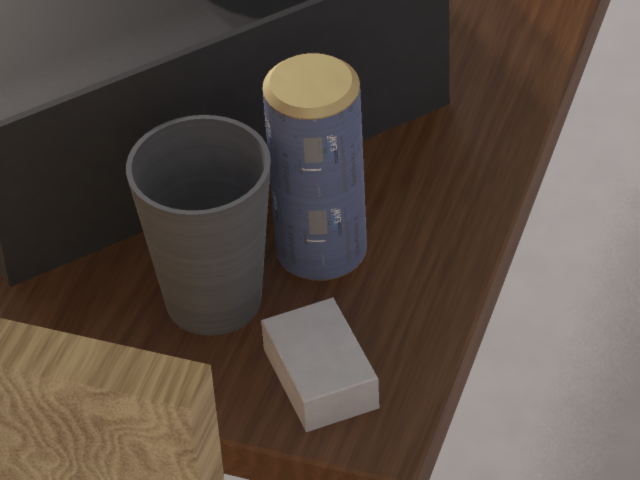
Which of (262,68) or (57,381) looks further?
(262,68)

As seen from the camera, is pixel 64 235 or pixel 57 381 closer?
pixel 57 381

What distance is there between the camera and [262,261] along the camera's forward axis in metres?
1.267

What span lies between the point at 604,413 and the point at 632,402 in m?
0.033

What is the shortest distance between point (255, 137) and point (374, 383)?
0.149 meters

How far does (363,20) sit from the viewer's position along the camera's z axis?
1326 millimetres

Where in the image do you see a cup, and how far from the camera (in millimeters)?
(210, 242), 1216 millimeters

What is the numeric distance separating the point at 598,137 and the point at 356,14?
1319mm

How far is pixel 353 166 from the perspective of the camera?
1253mm

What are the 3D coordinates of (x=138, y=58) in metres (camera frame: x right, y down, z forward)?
(-0.116, -0.116, 1.450)

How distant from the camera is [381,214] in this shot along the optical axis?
4.410ft

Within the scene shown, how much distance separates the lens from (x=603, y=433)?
2.293 m

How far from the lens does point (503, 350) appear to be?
2379 mm

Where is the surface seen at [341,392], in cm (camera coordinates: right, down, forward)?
(1.2, 8.2, 121.5)

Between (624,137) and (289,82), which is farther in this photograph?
(624,137)

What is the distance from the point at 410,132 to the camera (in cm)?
139.4

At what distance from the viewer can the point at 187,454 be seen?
0.772m

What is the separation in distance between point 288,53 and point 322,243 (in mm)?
116
